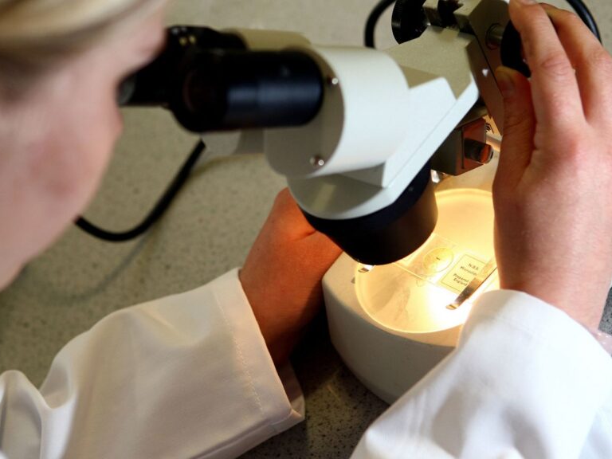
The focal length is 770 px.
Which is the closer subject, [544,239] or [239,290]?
[544,239]

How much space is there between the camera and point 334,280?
743 mm

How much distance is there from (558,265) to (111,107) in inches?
13.5

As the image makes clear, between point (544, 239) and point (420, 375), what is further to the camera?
point (420, 375)

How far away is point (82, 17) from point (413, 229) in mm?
314

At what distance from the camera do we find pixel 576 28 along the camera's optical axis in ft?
2.04

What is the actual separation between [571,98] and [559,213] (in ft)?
0.28

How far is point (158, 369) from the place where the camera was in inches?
29.2

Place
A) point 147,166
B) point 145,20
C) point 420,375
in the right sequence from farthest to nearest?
point 147,166 > point 420,375 > point 145,20

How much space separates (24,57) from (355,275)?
43 cm

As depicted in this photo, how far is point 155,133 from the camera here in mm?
1141

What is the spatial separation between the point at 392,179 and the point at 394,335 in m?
0.18

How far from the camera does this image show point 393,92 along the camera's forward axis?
1.66 feet

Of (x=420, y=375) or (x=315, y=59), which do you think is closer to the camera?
(x=315, y=59)

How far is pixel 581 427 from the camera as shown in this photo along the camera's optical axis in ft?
1.86

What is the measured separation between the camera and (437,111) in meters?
0.56

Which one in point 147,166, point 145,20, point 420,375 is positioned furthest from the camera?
point 147,166

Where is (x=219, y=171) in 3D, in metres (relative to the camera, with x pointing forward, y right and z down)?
(1.05, -0.12, -0.08)

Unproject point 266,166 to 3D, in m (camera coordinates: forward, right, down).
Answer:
(1.03, -0.05, -0.08)

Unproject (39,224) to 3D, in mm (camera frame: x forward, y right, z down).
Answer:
(461, -161, -3)

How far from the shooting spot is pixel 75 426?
0.72m

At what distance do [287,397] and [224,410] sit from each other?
6 cm

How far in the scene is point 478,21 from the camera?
0.62m
